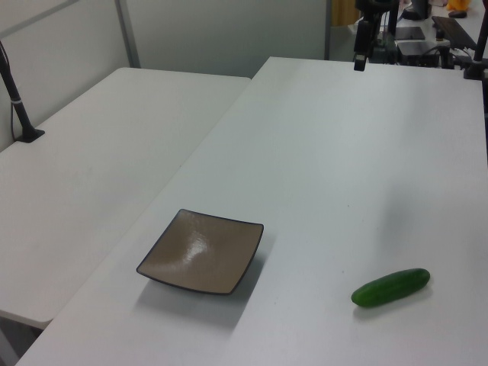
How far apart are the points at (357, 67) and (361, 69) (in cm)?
1.2
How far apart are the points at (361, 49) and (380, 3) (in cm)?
9.1
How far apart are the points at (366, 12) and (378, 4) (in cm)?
2.7
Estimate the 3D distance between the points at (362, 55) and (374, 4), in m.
0.097
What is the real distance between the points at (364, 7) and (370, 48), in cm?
13.2
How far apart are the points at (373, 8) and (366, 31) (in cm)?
5.0
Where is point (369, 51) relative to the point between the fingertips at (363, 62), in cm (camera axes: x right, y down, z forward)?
2.0, -3.2, 2.5
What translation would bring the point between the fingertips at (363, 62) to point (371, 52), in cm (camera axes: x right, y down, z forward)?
2.5, -2.9, 2.5
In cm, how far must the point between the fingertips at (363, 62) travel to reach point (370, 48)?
4.8
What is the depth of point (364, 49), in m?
0.929
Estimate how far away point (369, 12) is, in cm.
92.2
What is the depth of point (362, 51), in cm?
93.2
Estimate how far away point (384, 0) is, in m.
0.909
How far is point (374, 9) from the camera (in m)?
0.918
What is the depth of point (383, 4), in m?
0.913
